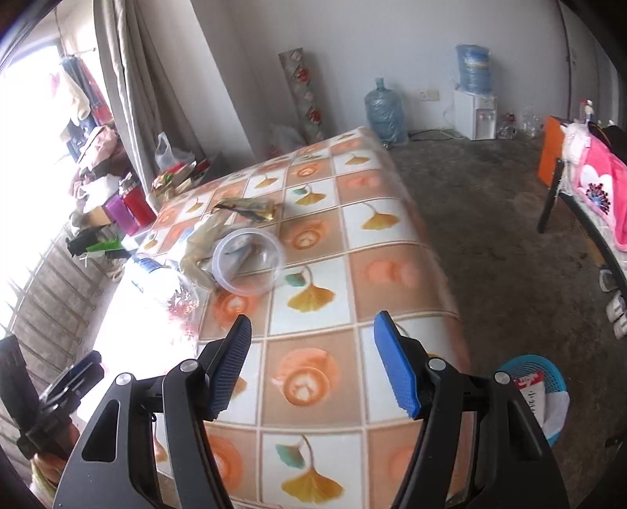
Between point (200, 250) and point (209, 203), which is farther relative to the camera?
point (209, 203)

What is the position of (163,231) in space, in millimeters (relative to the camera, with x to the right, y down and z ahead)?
(-367, -69, 517)

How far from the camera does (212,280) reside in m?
0.329

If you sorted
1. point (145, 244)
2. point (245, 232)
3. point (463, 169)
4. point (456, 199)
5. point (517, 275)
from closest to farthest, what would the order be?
point (245, 232) < point (145, 244) < point (517, 275) < point (456, 199) < point (463, 169)

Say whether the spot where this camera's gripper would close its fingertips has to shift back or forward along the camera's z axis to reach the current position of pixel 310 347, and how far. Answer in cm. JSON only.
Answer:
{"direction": "forward", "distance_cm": 10.5}

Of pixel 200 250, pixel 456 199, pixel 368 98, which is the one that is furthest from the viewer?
pixel 368 98

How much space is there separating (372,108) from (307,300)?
5.215 feet

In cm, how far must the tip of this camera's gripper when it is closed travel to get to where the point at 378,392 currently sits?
11.2

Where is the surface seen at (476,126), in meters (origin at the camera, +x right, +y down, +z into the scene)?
(1.241, -1.002, 1.295)

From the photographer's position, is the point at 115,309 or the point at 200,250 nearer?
the point at 200,250

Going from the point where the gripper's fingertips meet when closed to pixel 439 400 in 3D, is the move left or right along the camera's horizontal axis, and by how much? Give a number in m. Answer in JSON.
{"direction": "right", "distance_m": 0.037}

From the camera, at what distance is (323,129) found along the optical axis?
5.075 feet

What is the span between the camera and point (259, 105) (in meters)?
1.354

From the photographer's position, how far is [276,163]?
24.18 inches

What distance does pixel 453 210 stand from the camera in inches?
38.01

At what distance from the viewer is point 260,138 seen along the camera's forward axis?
1337mm

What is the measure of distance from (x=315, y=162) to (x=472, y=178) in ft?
3.595

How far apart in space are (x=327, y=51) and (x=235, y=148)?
0.963 metres

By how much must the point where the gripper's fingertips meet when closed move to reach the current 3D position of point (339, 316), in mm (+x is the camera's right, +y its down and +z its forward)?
(29, 23, 119)

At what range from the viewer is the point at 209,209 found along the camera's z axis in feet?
1.675

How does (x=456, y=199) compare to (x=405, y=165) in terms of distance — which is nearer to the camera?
(x=456, y=199)

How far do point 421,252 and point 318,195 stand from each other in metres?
0.212

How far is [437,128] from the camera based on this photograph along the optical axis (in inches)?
61.79

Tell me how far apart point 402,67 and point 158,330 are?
6.473ft

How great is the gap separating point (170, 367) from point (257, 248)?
0.220m

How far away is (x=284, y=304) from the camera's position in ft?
0.924

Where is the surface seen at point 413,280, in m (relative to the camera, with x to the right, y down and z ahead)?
(0.113, 0.023, 0.250)
